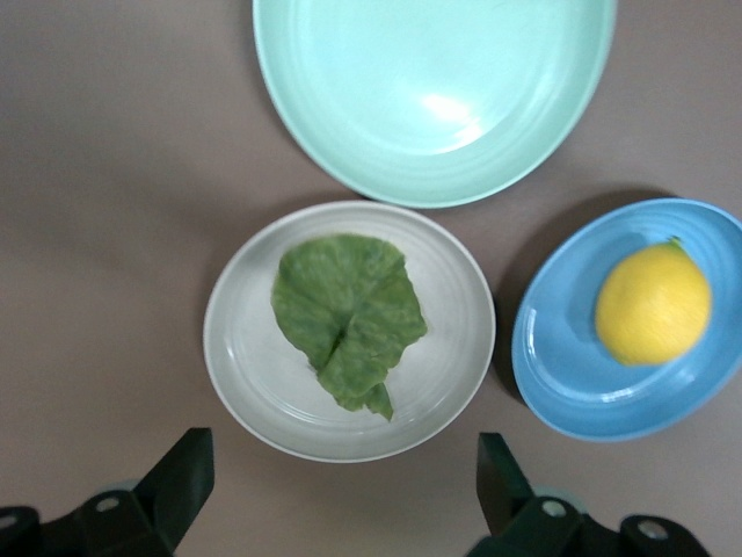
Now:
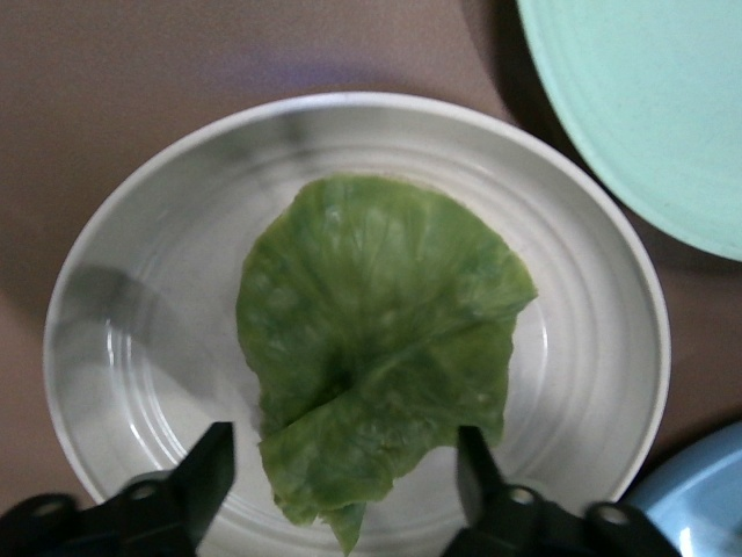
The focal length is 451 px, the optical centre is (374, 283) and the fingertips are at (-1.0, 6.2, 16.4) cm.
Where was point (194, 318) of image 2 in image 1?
[263, 337]
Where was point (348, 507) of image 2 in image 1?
[375, 391]
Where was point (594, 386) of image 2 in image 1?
[460, 282]
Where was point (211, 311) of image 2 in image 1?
[268, 331]
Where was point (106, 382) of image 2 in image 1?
[235, 376]
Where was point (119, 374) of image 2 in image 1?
[239, 371]
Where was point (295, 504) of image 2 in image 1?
[346, 399]
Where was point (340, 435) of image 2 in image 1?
[348, 357]
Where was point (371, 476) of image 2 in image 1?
[373, 371]
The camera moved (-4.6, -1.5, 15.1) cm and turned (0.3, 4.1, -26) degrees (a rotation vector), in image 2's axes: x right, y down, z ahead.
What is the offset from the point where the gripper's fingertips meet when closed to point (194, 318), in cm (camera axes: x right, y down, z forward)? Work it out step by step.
In image 1: (263, 337)
Lens distortion: small
Without the rotation = (263, 337) rotated by (-0.3, -4.1, 26) degrees = (216, 278)
Disparity in y = 278 - 318 = -40 px
Pixels from centre = 278 - 283 = -5 px
Depth = (focal length · move down - pixels from centre · move ahead) / disparity = (451 · (-1.5) - (-5) · 15.1) / (-40) = (-676.5 - (-75.5)) / (-40) = -601 / (-40) = 15.0 cm
Right of the camera = (x - centre x) · depth / focal length = (194 - 374) · 15.0 / 451 = -6.0 cm
Down from the camera = (y - centre y) · depth / focal length = (318 - 283) · 15.0 / 451 = 1.2 cm
From the fingertips = (right, down, depth) - fingertips = (-6.0, 1.2, 15.0) - (-1.0, 6.2, 16.4) = (-5.0, -5.0, -1.4) cm
If I closed now, would that point be between the fingertips? no
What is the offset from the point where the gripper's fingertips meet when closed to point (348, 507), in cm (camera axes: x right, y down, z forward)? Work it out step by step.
In image 1: (375, 391)
Lens distortion: small
Without the rotation = (375, 391) rotated by (-0.3, -4.1, 26) degrees = (295, 376)
Disparity in y = 376 - 507 = -131 px
Pixels from centre = 376 - 283 = 93 px
Depth = (focal length · move down - pixels from centre · move ahead) / disparity = (451 · (-1.5) - 93 · 15.1) / (-131) = (-676.5 - 1404.3) / (-131) = -2080.8 / (-131) = 15.9 cm
Right of the camera = (x - centre x) · depth / focal length = (348 - 374) · 15.9 / 451 = -0.9 cm
Down from the camera = (y - centre y) · depth / focal length = (507 - 283) · 15.9 / 451 = 7.9 cm
From the fingertips = (right, down, depth) - fingertips = (-0.9, 7.9, 15.9) - (-1.0, 6.2, 16.4) = (0.1, 1.7, -0.5) cm
If I closed now, would that point be between the fingertips? maybe
